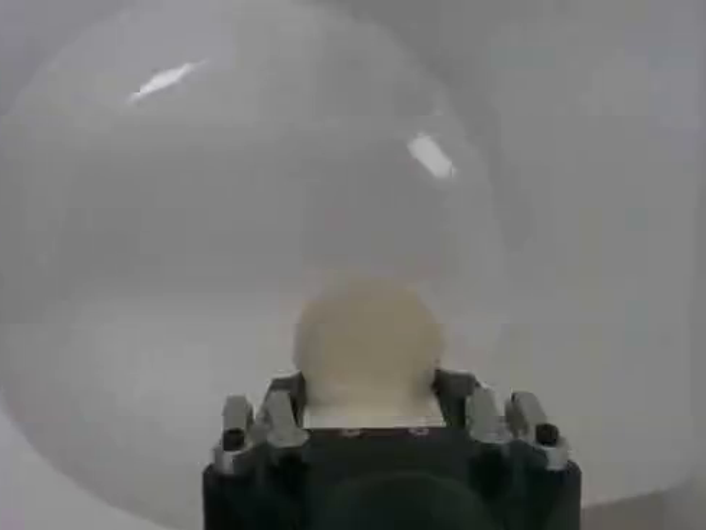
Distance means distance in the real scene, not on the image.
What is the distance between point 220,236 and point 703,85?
1.370 feet

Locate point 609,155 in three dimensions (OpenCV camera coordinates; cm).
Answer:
(20.4, -8.7, 37.3)

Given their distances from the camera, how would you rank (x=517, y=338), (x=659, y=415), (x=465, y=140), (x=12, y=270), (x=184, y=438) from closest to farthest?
(x=12, y=270), (x=184, y=438), (x=465, y=140), (x=517, y=338), (x=659, y=415)

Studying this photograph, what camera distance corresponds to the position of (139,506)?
0.894ft

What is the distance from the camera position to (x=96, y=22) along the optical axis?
0.266 metres

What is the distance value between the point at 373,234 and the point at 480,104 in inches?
4.93

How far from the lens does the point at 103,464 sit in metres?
0.264

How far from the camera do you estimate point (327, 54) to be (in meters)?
0.285

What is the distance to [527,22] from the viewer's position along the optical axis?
347 millimetres

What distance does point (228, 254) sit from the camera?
0.286m

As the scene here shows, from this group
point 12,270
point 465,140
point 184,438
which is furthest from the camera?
point 465,140

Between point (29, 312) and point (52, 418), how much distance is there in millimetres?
59

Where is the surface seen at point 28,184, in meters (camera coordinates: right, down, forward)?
(-0.171, -0.042, 0.244)

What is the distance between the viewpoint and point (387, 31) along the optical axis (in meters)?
0.316

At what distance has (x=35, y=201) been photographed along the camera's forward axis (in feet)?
0.811

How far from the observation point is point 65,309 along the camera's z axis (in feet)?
0.849

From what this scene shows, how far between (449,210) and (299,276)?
0.364ft

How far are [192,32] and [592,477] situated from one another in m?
0.436

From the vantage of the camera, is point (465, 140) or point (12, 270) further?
point (465, 140)

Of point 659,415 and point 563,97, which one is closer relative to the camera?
point 563,97

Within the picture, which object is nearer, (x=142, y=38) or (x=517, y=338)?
(x=142, y=38)

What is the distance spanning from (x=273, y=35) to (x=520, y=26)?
18.8 centimetres

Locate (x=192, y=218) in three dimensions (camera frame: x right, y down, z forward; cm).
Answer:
(-9.5, -2.7, 27.9)
